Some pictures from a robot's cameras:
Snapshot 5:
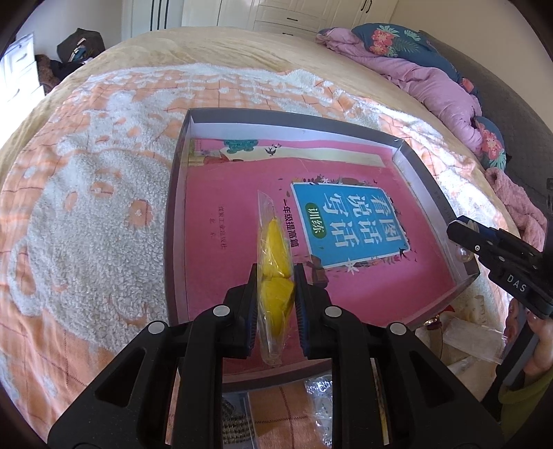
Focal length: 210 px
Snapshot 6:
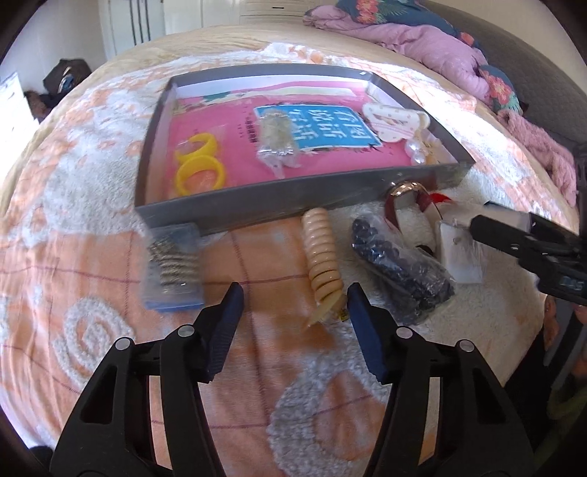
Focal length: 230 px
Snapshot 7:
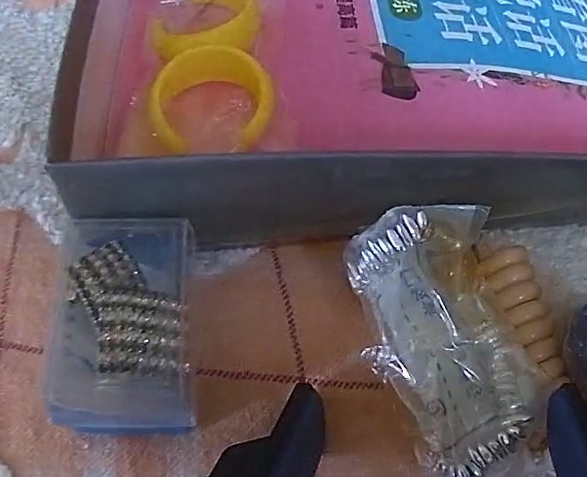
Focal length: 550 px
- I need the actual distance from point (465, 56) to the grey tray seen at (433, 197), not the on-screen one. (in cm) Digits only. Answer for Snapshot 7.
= 8.4
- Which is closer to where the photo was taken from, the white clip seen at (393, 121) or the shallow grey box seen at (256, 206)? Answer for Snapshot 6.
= shallow grey box
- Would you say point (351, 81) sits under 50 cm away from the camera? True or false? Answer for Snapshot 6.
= true
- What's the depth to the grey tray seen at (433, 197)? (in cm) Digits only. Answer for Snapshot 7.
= 13.5
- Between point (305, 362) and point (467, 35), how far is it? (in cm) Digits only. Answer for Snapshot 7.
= 14.2
